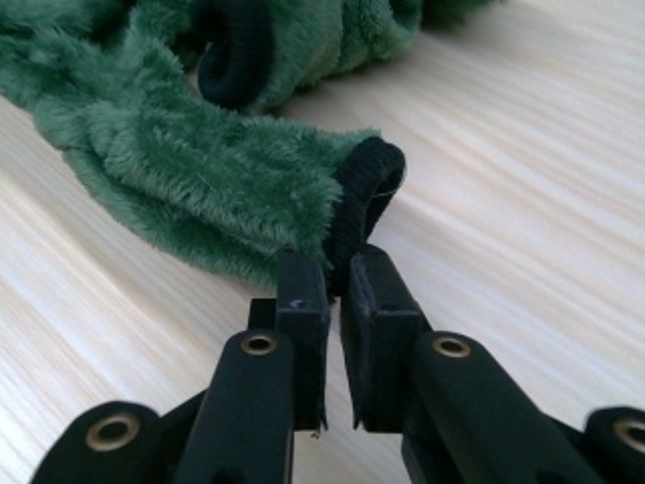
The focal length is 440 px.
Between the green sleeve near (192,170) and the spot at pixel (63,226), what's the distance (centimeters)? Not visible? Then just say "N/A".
8.1 centimeters

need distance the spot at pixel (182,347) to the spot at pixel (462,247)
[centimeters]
10.2 centimeters

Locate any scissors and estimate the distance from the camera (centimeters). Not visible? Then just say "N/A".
N/A

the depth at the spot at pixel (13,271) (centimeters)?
14.1 centimeters

